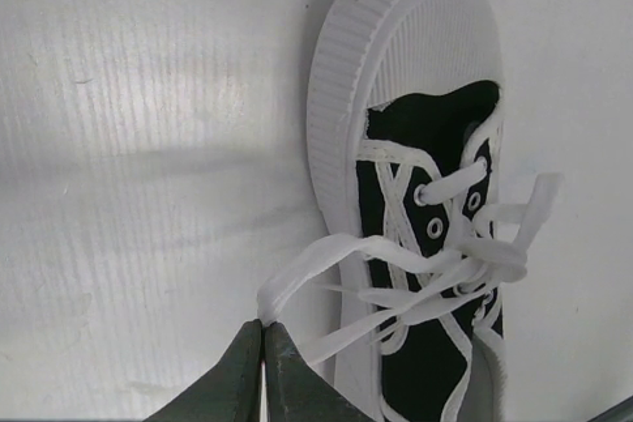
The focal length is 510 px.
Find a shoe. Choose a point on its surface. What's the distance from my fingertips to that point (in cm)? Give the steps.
Where the fingertips would meet: pixel (263, 333), depth ≈ 14.9 cm
Shoe: pixel (405, 86), depth ≈ 19.0 cm
Ahead = object depth − fingertip depth = 19.0 − 14.9 = 4.1 cm
Right of the fingertips ≈ 5.2 cm
Down from the fingertips ≈ -8.7 cm
Distance = √(ahead² + right² + down²) = √(4.1² + 5.2² + (-8.7)²) = 10.9 cm
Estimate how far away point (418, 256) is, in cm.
20.6
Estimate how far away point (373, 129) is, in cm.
19.5
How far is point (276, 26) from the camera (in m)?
0.198
